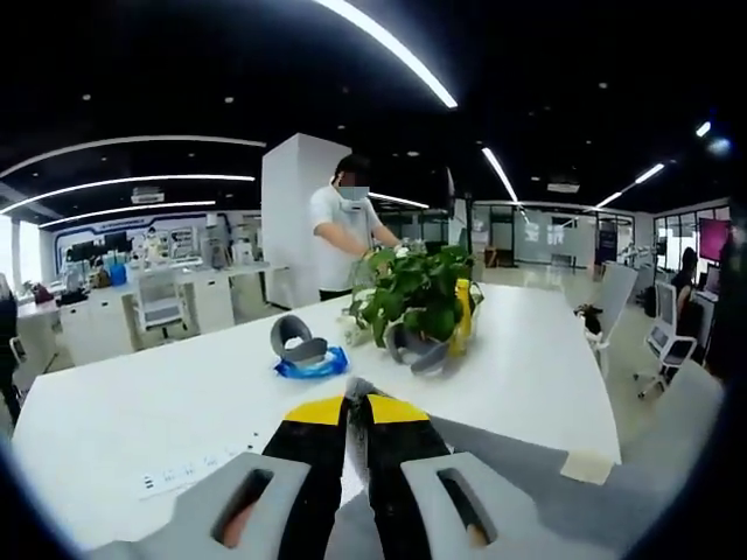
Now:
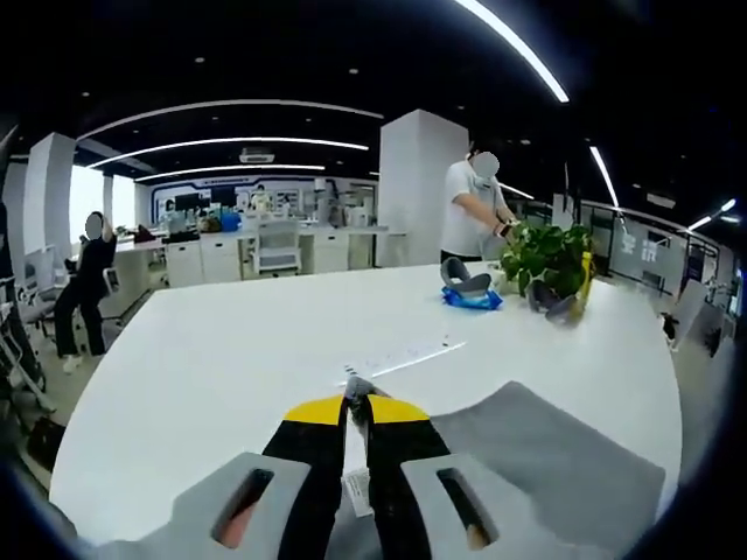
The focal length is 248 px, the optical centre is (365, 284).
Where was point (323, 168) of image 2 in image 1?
[214, 203]
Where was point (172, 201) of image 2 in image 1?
[71, 250]
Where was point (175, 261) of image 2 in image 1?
[69, 325]
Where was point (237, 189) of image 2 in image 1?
[130, 233]
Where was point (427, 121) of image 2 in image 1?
[308, 145]
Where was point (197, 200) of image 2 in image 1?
[93, 248]
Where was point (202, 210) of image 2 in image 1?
[100, 259]
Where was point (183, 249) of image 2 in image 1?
[74, 311]
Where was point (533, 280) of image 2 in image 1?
[393, 326]
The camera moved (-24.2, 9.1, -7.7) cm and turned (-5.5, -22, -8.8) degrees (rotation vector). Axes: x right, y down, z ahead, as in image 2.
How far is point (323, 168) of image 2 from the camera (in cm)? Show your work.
In image 1: (214, 203)
Lens distortion: too large to triangulate
Depth ≈ 577.2 cm
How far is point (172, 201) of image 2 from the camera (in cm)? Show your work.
In image 1: (71, 250)
Lens distortion: too large to triangulate
Depth ≈ 416.4 cm
